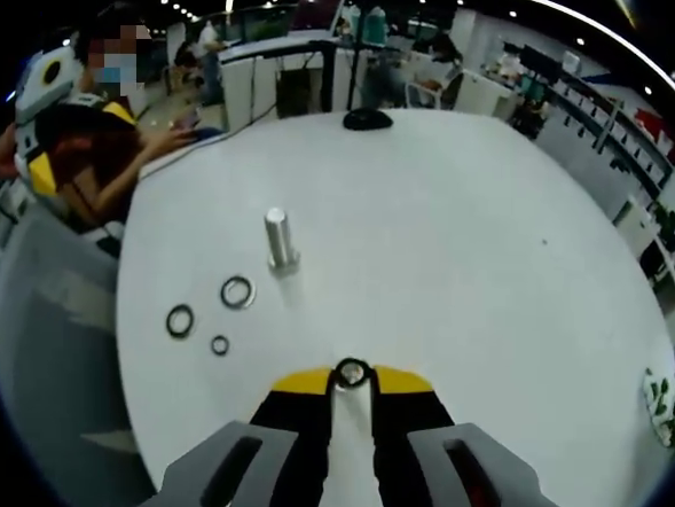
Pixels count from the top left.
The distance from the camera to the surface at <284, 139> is 41cm.
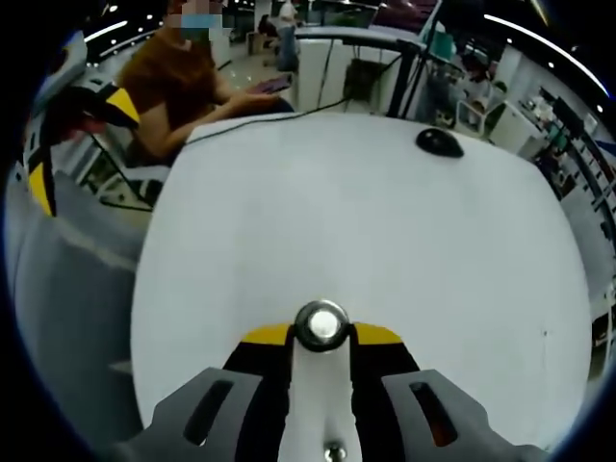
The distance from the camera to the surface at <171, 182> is 25cm.
